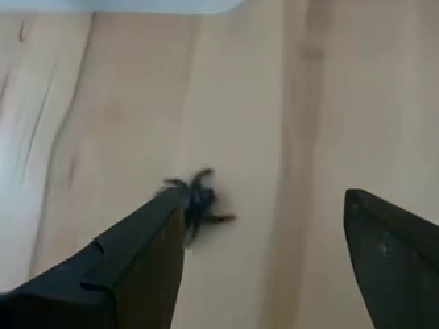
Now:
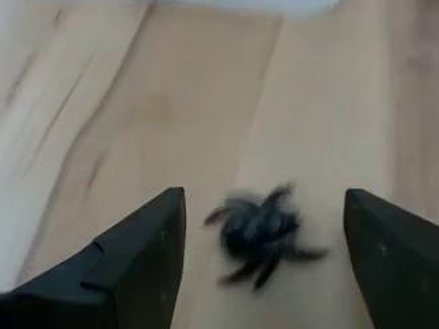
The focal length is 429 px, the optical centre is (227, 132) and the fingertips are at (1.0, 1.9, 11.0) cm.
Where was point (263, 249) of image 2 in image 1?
[195, 217]
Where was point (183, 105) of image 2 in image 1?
[130, 108]
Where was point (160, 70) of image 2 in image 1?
[109, 77]
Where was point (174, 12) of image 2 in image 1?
[114, 18]
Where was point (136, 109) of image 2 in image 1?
[95, 114]
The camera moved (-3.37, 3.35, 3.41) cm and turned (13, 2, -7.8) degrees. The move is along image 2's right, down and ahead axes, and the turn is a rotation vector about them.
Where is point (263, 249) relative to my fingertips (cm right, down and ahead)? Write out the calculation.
Same point in image 1: (195, 217)
Lens distortion: small
Without the rotation = (195, 217) rotated by (-13, -2, 7.8) degrees = (158, 318)
Parallax in x = 158 - 263 = -105 px
Pixels from centre = 158 - 227 = -69 px
Depth = (focal length × move right - pixels from centre × move ahead) / parallax = (429 × (-3.37) - (-69) × 3.41) / (-105) = (-1445.73 - (-235.29)) / (-105) = -1210.44 / (-105) = 11.5 cm
Right of the camera = (x - centre x) × depth / focal length = (263 - 227) × 11.5 / 429 = 1.0 cm
Down from the camera = (y - centre y) × depth / focal length = (249 - 132) × 11.5 / 429 = 3.1 cm
From the fingertips = (right, down, depth) - fingertips = (1.0, 3.1, 11.5) - (1.0, 1.9, 11.0) = (0.0, 1.2, 0.5) cm
Between the fingers? maybe
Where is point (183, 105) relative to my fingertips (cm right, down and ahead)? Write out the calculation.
Same point in image 1: (130, 108)
Lens distortion: small
Without the rotation = (130, 108) rotated by (-13, -2, 7.8) degrees = (111, 192)
Parallax in y = 192 - 105 = 87 px
Pixels from centre = 192 - 132 = 60 px
Depth = (focal length × move down - pixels from centre × move ahead) / parallax = (429 × 3.35 - 60 × 3.41) / 87 = (1437.15 - 204.6) / 87 = 1232.55 / 87 = 14.2 cm
Right of the camera = (x - centre x) × depth / focal length = (183 - 227) × 14.2 / 429 = -1.5 cm
Down from the camera = (y - centre y) × depth / focal length = (105 - 132) × 14.2 / 429 = -0.9 cm
From the fingertips = (right, down, depth) - fingertips = (-1.5, -0.9, 14.2) - (1.0, 1.9, 11.0) = (-2.5, -2.8, 3.2) cm
Between the fingers? no
